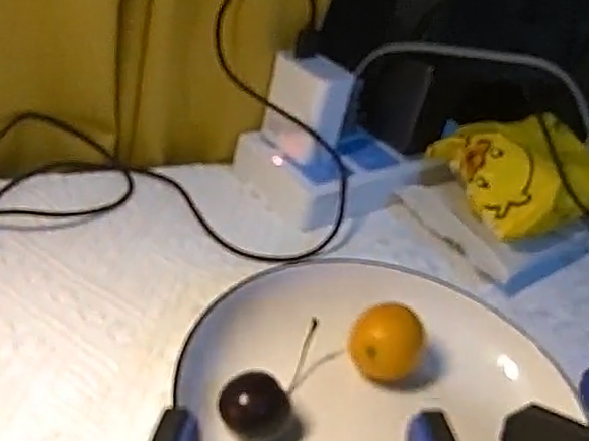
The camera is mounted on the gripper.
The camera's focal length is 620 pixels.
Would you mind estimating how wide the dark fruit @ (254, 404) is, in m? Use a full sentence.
Edge to edge, the dark fruit @ (254, 404) spans 0.029 meters.

